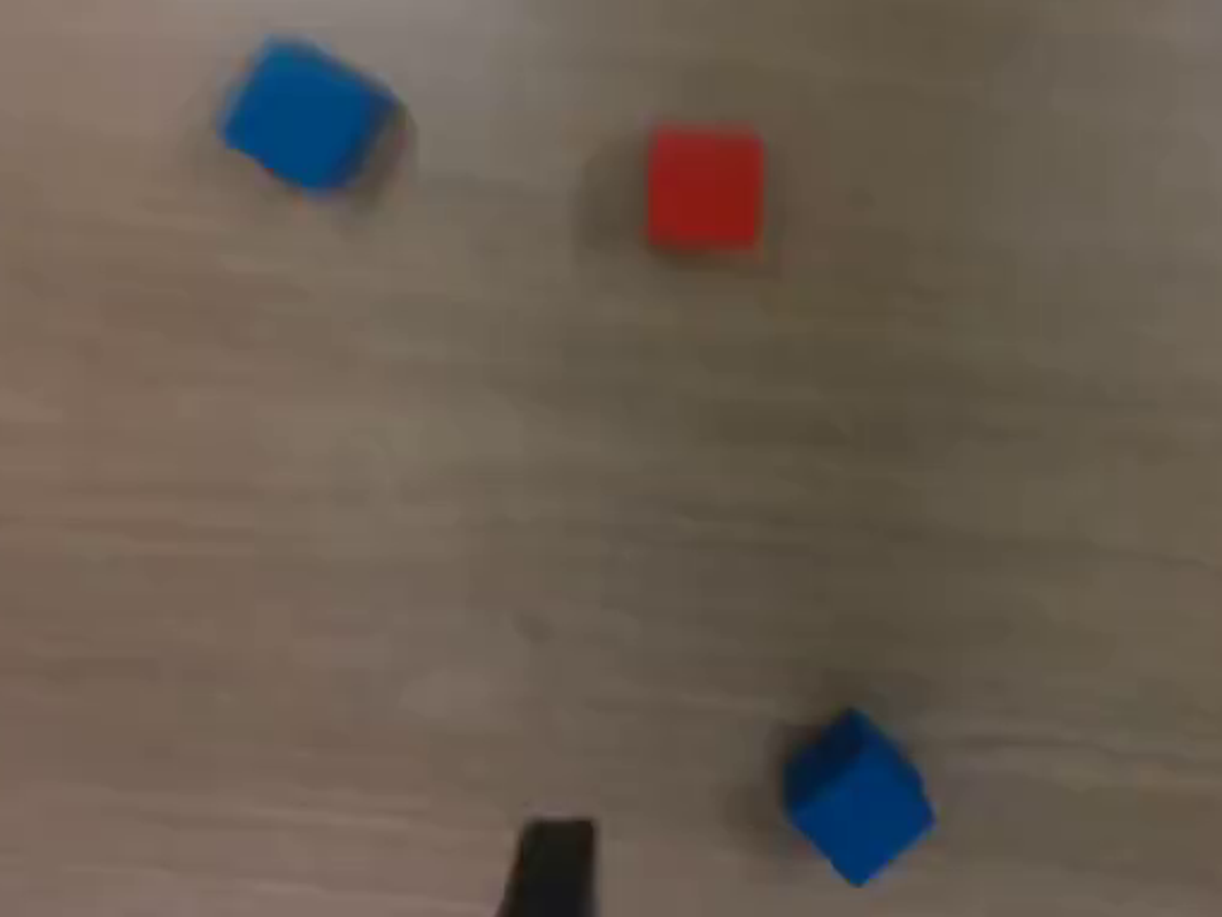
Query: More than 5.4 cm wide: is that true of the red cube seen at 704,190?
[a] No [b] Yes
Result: a
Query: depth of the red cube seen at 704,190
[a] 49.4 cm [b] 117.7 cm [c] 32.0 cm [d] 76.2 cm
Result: c
